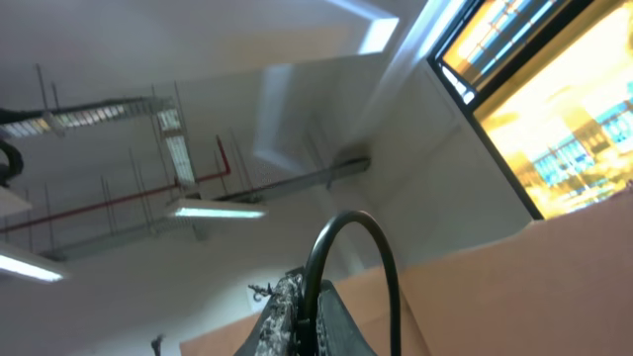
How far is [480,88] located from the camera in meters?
2.90

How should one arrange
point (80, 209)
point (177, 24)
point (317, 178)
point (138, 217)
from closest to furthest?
point (177, 24), point (80, 209), point (138, 217), point (317, 178)

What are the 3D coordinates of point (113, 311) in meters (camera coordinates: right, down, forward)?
(-2.231, 1.499, 3.534)

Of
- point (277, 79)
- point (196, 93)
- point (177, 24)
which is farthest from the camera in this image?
point (277, 79)

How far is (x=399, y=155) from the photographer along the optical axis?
3.83 meters

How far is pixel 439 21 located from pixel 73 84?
2.85 m

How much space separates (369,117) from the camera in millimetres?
3739

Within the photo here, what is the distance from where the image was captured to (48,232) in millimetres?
3434

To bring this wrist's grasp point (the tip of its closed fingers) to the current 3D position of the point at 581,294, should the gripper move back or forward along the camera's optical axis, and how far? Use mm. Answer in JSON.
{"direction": "forward", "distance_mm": 387}

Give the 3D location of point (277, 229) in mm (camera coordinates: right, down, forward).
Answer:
(-491, 723, 4327)

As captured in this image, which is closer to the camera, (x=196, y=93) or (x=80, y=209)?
(x=196, y=93)

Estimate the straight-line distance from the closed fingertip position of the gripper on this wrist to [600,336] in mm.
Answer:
591

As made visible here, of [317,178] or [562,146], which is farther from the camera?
[317,178]

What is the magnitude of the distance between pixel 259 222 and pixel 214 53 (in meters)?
2.55

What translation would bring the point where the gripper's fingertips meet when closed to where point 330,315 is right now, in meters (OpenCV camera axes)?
(0.004, -0.005, -0.026)

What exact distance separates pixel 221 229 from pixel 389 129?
8.189 feet

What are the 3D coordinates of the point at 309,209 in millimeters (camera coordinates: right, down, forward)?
(-68, 463, 4527)

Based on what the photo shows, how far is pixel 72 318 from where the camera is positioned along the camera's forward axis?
11.264 ft

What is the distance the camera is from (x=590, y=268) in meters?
0.47

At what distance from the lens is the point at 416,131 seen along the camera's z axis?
138.23 inches

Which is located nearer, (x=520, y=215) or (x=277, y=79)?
(x=520, y=215)

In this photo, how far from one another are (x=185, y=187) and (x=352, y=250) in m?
2.29

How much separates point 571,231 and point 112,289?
14.162 ft

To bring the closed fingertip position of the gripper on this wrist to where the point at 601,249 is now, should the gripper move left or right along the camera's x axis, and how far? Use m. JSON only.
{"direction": "right", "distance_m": 0.407}

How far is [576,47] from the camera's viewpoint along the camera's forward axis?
2248 millimetres

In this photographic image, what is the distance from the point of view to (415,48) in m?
2.99

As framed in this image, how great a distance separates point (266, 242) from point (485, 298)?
3750mm
